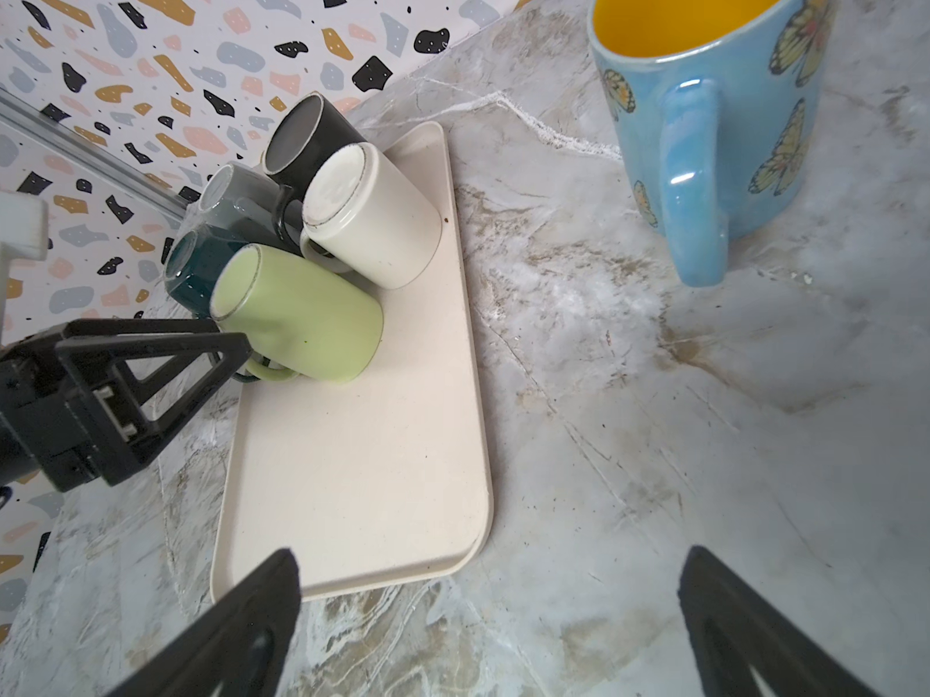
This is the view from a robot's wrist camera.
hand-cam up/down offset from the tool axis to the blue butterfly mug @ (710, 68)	up 4.2 inches
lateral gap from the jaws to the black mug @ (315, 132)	left 5.7 inches
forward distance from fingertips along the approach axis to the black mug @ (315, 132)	11.3 inches
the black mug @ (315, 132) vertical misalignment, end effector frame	up 3.6 inches
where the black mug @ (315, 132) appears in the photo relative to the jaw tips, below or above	above
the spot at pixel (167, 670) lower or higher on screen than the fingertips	lower
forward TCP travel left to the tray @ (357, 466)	6.5 inches
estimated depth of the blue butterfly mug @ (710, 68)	5.2 inches
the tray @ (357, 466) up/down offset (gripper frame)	down 4.8 inches
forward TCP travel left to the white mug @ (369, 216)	9.1 inches
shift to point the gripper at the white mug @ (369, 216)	left 3.6 inches, then up 1.6 inches
